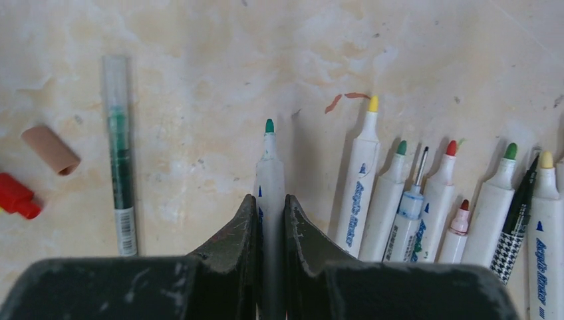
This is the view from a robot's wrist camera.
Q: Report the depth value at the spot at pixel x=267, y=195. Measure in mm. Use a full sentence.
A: Along the camera's viewing axis, the spot at pixel x=267, y=195 is 126 mm out.
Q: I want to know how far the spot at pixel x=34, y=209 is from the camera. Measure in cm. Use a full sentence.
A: Looking through the camera, the spot at pixel x=34, y=209 is about 17.4 cm away.
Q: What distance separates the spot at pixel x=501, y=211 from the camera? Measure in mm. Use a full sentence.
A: Relative to the camera, the spot at pixel x=501, y=211 sits at a depth of 130 mm.
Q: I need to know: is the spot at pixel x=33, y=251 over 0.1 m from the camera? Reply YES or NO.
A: YES.
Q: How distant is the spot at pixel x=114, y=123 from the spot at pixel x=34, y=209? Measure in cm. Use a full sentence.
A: The distance separating the spot at pixel x=34, y=209 and the spot at pixel x=114, y=123 is roughly 8.1 cm.
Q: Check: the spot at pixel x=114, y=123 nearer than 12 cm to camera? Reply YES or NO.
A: NO.
